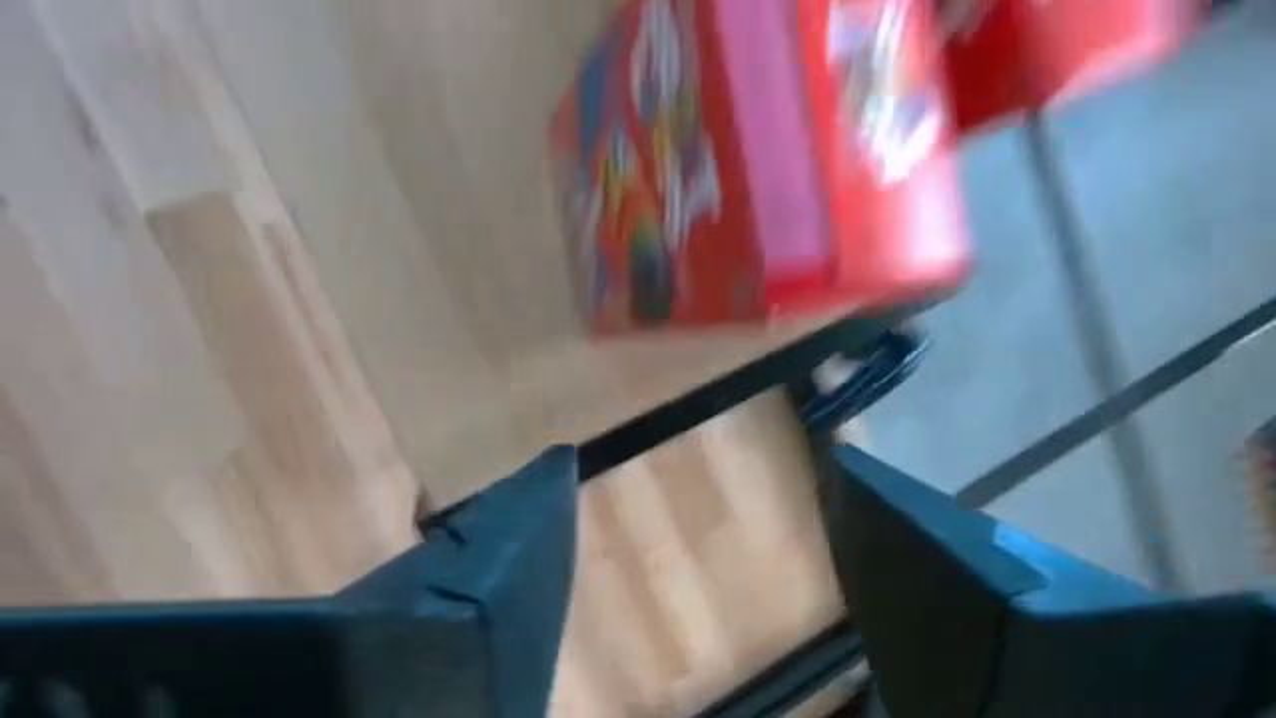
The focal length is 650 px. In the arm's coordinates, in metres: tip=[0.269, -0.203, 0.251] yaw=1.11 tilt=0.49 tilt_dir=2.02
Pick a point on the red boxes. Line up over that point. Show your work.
Red boxes: pixel (738, 180)
Spot straight below the gripper: (577, 421)
Gap right in the picture ≈ 0.005 m
Gap up in the picture ≈ 0.049 m
Picture right, in the arm's axes = (cos(yaw), sin(yaw)) = (cos(1.11), sin(1.11)) = (0.445, 0.896)
Picture up, in the arm's axes = (-sin(yaw), cos(yaw)) = (-0.896, 0.445)
Move = gap right · picture right + gap up · picture up = 0.005 · (0.445, 0.896) + 0.049 · (-0.896, 0.445) = (-0.042, 0.026) m
Goal = tip + move = (0.269, -0.203) + (-0.042, 0.026) = (0.227, -0.177) m
Length of the move = √((-0.042)² + 0.026²) = 0.049 m
Lined up before the move (within 0.02 m)? 0.049 ≥ 0.02, so no
